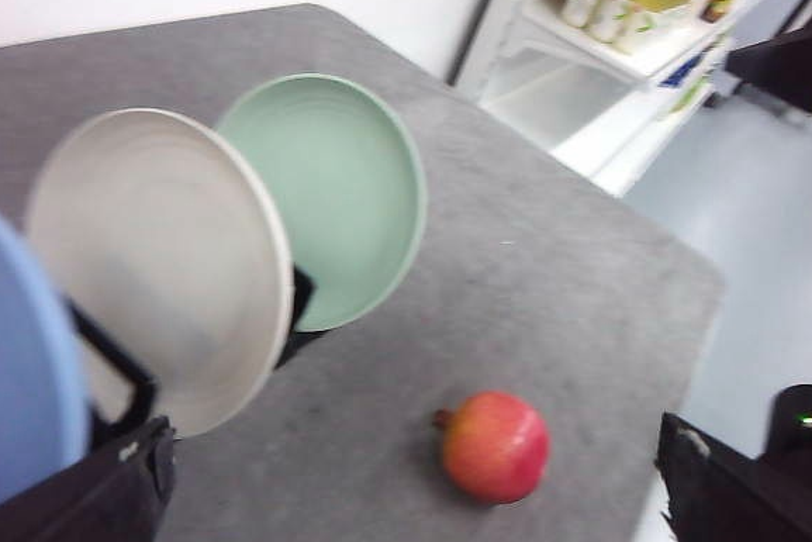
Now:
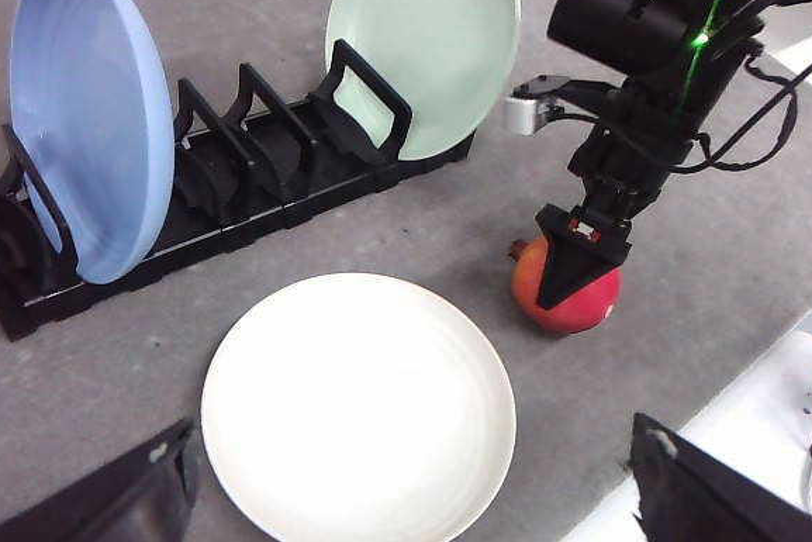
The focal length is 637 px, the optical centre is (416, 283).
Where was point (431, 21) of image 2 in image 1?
[317, 185]
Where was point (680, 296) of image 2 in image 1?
[580, 430]
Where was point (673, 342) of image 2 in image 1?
[589, 483]
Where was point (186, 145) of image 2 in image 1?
hidden
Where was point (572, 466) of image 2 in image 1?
out of view
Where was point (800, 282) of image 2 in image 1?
[663, 393]
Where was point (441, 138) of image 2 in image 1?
[344, 308]
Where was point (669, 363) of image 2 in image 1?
[592, 507]
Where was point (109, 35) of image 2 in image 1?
out of view
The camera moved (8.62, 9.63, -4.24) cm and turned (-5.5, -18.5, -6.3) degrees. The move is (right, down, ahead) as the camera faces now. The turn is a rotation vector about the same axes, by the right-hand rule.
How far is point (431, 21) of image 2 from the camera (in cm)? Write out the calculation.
Same point in image 1: (317, 185)
Lens distortion: small
Corrected for the turn = (317, 185) rotated by (5.5, 18.5, 6.3) degrees = (540, 121)
Disparity in x = 540 − 431 = 109 px
Pixels from centre = 540 − 416 = 124 px
Depth = (focal length × move right − pixels from centre × move ahead) ÷ disparity = (637 × 8.62 − 124 × (-4.24)) ÷ 109 = (5490.94 − (-525.76)) ÷ 109 = 6016.7 ÷ 109 = 55.2 cm
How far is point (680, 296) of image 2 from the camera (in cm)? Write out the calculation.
Same point in image 1: (580, 430)
Lens distortion: small
Corrected for the turn = (580, 430) rotated by (5.5, 18.5, 6.3) degrees = (805, 414)
Disparity in x = 805 − 680 = 125 px
Pixels from centre = 805 − 416 = 389 px
Depth = (focal length × move right − pixels from centre × move ahead) ÷ disparity = (637 × 8.62 − 389 × (-4.24)) ÷ 125 = (5490.94 − (-1649.36)) ÷ 125 = 7140.3 ÷ 125 = 57.1 cm
